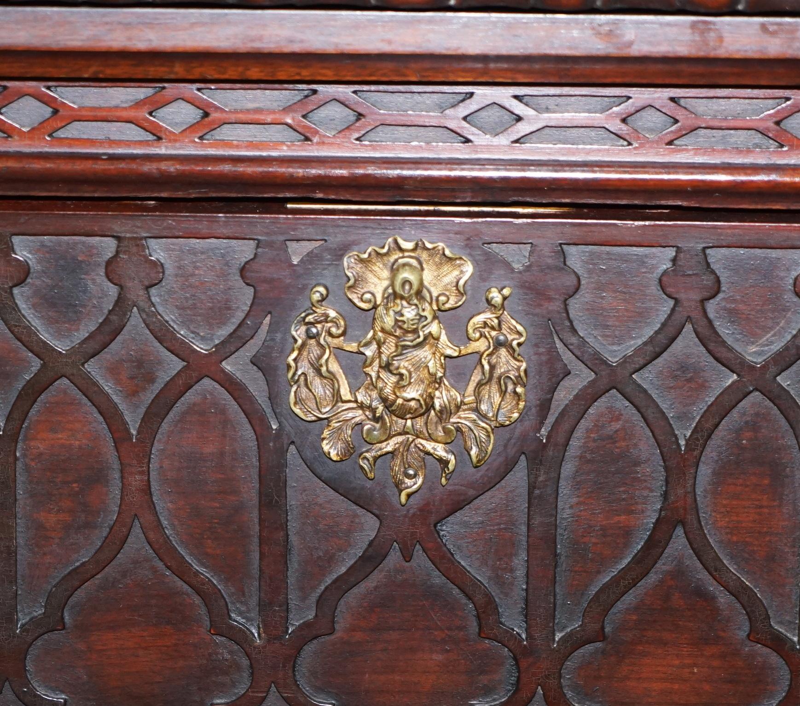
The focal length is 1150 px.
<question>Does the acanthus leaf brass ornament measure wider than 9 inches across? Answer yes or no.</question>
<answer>no</answer>
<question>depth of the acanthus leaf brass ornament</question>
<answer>about 17.4 inches</answer>
